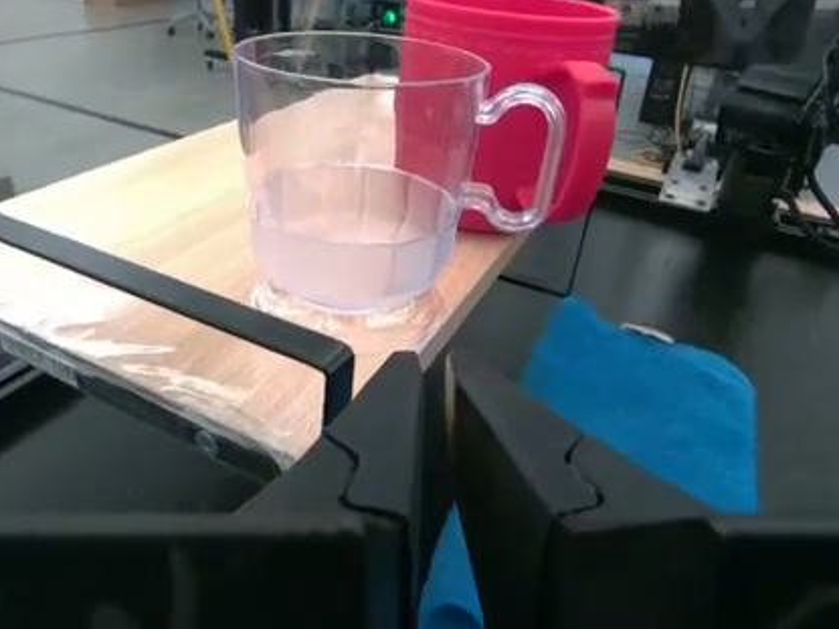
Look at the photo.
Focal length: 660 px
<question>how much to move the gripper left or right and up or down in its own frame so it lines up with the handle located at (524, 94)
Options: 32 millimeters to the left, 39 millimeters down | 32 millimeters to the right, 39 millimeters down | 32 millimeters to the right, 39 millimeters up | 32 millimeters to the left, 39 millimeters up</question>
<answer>32 millimeters to the right, 39 millimeters up</answer>
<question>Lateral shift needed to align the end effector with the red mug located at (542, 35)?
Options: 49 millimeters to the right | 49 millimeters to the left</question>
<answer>49 millimeters to the right</answer>
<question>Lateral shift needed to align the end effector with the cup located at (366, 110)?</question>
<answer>12 millimeters to the left</answer>
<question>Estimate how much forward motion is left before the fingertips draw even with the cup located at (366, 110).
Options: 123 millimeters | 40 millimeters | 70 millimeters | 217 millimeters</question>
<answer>70 millimeters</answer>
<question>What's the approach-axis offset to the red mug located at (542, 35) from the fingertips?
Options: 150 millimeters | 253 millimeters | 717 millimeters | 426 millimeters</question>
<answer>150 millimeters</answer>
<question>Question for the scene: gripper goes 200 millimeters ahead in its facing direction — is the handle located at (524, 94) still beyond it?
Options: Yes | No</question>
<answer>No</answer>
